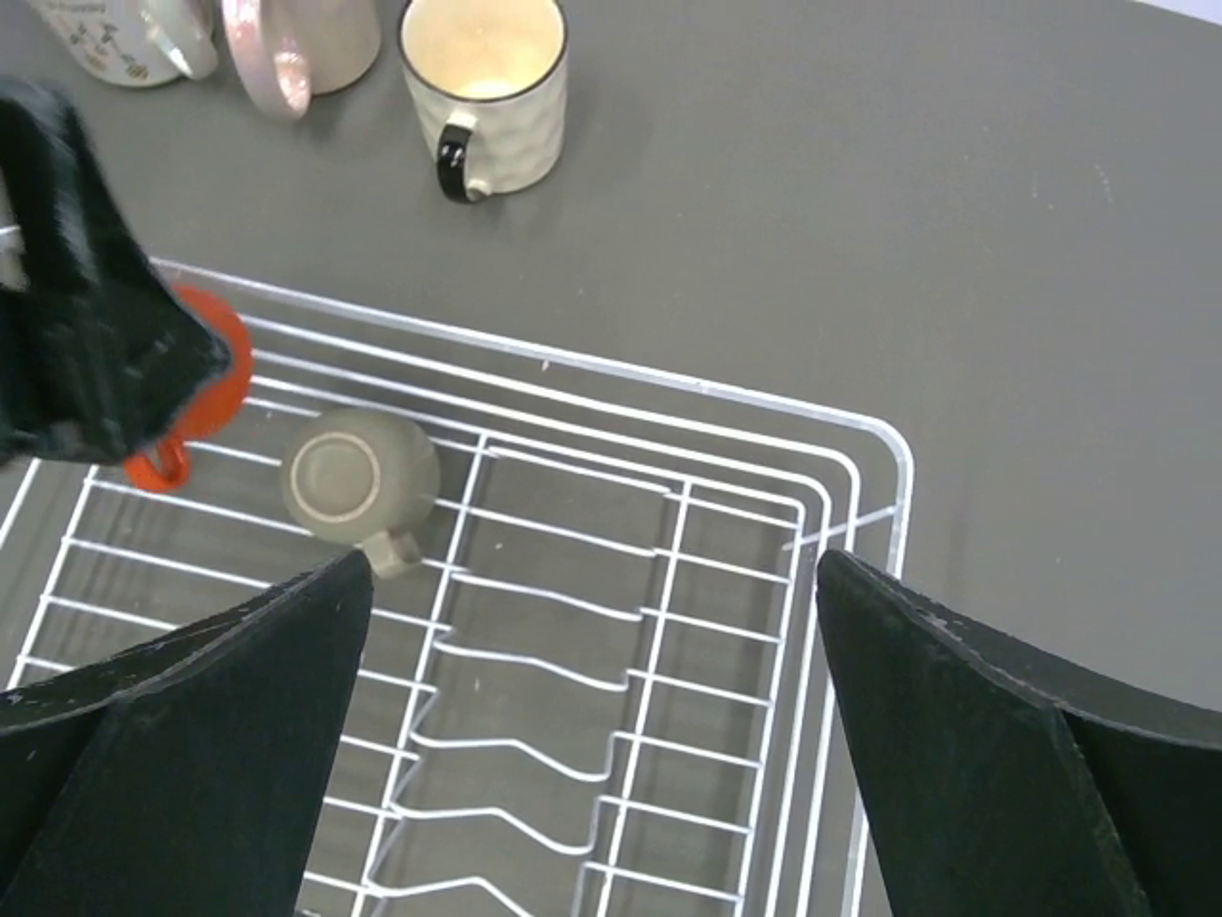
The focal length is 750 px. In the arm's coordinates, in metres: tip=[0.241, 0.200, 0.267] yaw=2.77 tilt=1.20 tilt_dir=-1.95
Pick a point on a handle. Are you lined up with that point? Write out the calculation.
Handle: at (155, 478)
Going straight down, the gripper lands at: (577, 662)
Error right in the image ≈ -0.166 m
Error up in the image ≈ 0.058 m
Image right, in the arm's axes = (cos(yaw), sin(yaw)) = (cos(2.77), sin(2.77)) = (-0.932, 0.363)
Image up, in the arm's axes = (-sin(yaw), cos(yaw)) = (-0.363, -0.932)
Move = error right * image right + error up * image up = -0.166 * (-0.932, 0.363) + 0.058 * (-0.363, -0.932) = (0.134, -0.114) m
Target = tip + move = (0.241, 0.200) + (0.134, -0.114) = (0.375, 0.086) m
Distance to move = sqrt(0.134^2 + (-0.114)^2) = 0.176 m
Lined up (within 0.02 m)? 0.176 >= 0.02, so no
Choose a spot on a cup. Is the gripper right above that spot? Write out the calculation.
Cup: at (485, 62)
Going straight down, the gripper lands at: (577, 662)
Error right in the image ≈ -0.061 m
Error up in the image ≈ 0.333 m
Image right, in the arm's axes = (cos(yaw), sin(yaw)) = (cos(2.77), sin(2.77)) = (-0.932, 0.363)
Image up, in the arm's axes = (-sin(yaw), cos(yaw)) = (-0.363, -0.932)
Move = error right * image right + error up * image up = -0.061 * (-0.932, 0.363) + 0.333 * (-0.363, -0.932) = (-0.064, -0.332) m
Target = tip + move = (0.241, 0.200) + (-0.064, -0.332) = (0.177, -0.132) m
Distance to move = sqrt((-0.064)^2 + (-0.332)^2) = 0.338 m
Lined up (within 0.02 m)? 0.338 >= 0.02, so no
